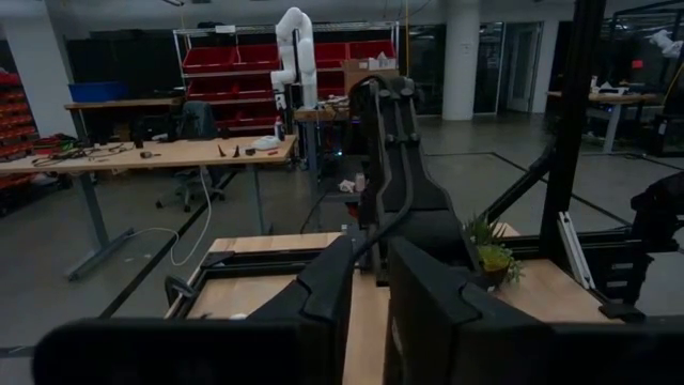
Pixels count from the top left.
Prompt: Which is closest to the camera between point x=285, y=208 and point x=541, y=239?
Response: point x=541, y=239

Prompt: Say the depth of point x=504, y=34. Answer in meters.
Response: 5.8

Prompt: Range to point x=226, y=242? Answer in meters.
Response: 0.9

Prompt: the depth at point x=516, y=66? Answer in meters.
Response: 6.1

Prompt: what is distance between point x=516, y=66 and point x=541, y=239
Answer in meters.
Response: 6.4

